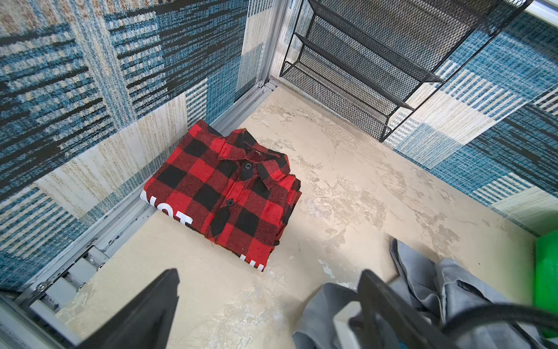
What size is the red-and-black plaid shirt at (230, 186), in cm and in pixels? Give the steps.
Real size ≈ 25.7 cm
Edges: (173, 152), (287, 220)
Apparent size = √((287 − 173)² + (220 − 152)²) = 133 px
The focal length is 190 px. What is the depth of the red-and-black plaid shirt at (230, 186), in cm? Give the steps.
Distance = focal length × real size ÷ apparent size = 190 × 25.7 ÷ 133 = 36.7 cm
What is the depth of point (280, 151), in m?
0.507
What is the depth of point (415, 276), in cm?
41.0
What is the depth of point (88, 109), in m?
0.250
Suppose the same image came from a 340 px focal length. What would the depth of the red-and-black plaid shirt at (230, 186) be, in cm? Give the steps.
Distance = focal length × real size ÷ apparent size = 340 × 25.7 ÷ 133 = 65.7 cm
